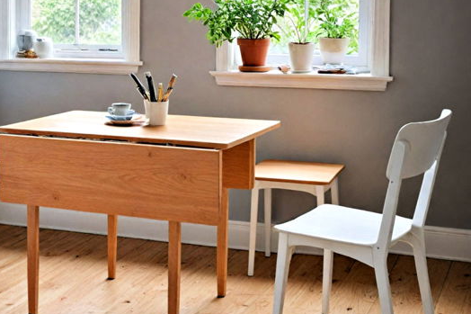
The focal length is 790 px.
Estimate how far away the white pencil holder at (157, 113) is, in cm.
317.4
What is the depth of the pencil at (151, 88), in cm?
317.2
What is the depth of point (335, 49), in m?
3.922
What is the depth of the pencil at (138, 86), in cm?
323.4
